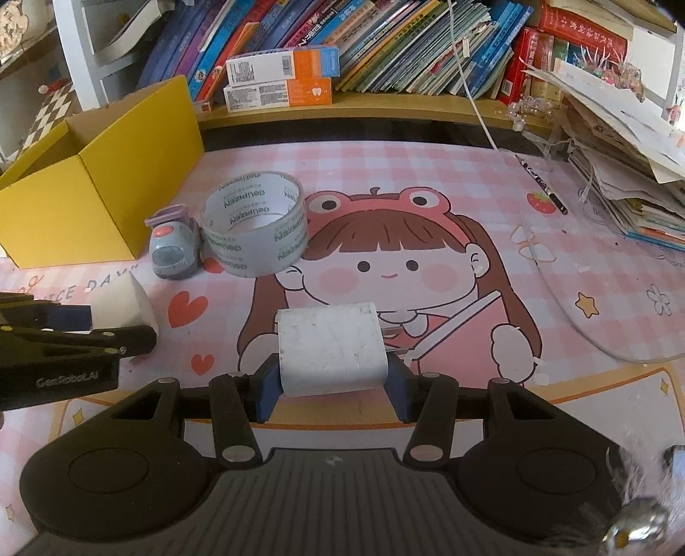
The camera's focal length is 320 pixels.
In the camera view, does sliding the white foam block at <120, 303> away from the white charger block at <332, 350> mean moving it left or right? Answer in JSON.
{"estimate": "left"}
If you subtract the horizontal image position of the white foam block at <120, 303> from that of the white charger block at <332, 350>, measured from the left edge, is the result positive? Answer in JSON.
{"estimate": "yes"}
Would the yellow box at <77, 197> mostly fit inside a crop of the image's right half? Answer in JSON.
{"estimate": "no"}
